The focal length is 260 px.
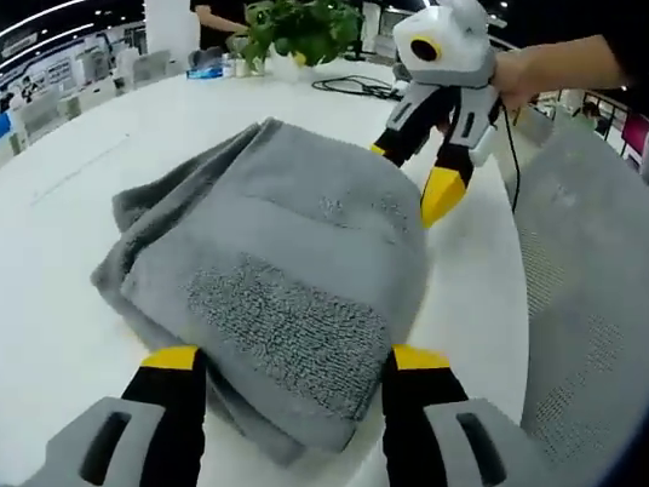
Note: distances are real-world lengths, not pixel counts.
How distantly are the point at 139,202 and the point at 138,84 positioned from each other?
9.042ft

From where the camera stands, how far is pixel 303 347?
3.64 inches

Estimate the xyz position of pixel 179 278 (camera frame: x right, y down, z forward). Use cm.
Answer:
(-6.8, 1.7, 10.8)

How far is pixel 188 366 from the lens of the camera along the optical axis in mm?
78

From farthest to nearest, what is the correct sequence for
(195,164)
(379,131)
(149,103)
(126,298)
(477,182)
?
1. (149,103)
2. (379,131)
3. (477,182)
4. (195,164)
5. (126,298)

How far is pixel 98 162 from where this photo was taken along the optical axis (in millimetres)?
258

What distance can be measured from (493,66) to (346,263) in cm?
20.3

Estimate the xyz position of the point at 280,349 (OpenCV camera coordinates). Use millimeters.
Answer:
(-16, 41, 92)

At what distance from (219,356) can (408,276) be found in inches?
3.88

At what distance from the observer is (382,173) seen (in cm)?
16.2

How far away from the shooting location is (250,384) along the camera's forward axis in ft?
0.289

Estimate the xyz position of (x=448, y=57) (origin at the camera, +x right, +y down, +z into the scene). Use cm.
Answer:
(10.1, -14.2, 14.3)

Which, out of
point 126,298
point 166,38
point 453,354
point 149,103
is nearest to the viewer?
point 126,298

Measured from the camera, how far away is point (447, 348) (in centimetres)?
13.8

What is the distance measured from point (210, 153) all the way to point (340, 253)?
134 mm

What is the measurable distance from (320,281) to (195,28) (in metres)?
3.493

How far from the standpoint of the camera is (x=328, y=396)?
0.083 meters

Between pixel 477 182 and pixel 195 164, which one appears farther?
pixel 477 182

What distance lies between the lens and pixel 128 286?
0.363 ft

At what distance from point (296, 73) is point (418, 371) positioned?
0.798 meters

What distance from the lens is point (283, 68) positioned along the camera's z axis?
628 millimetres

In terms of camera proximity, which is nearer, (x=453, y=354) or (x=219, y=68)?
(x=453, y=354)

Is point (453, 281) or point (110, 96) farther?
point (110, 96)
